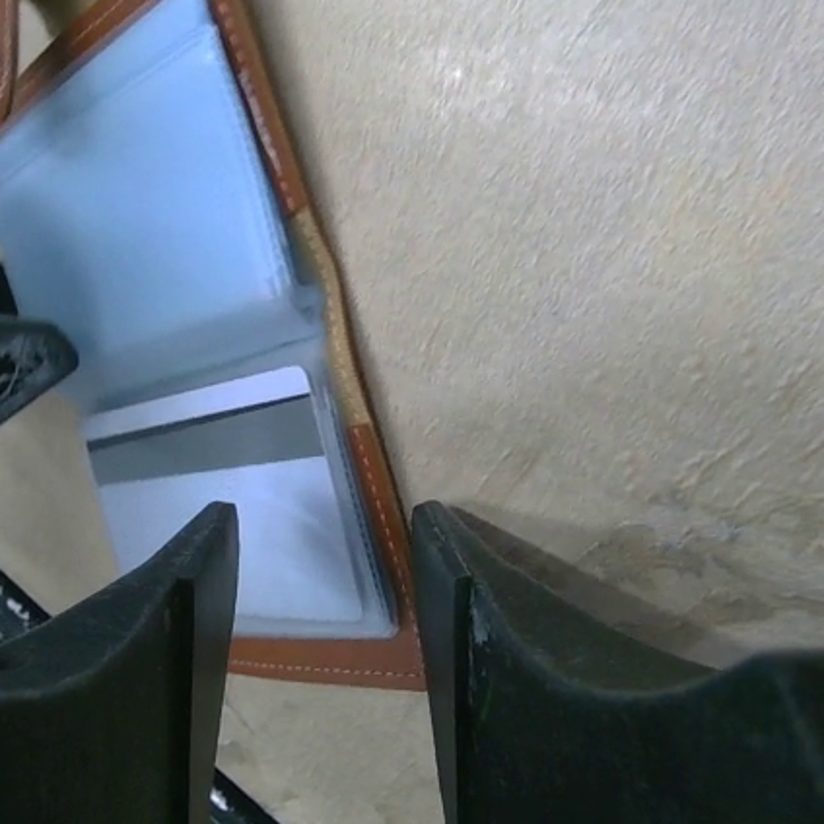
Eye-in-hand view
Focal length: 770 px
what sideways move puts the gripper in line with the wallet at x=138, y=173 in m? A rough figure will do. Answer in JSON. Positive means right. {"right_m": -0.04}
Report the distance the wallet at x=138, y=173 lies ahead of the fingertips along the gripper's heading. Answer in m. A rough figure will do. Answer in JSON. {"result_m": 0.06}
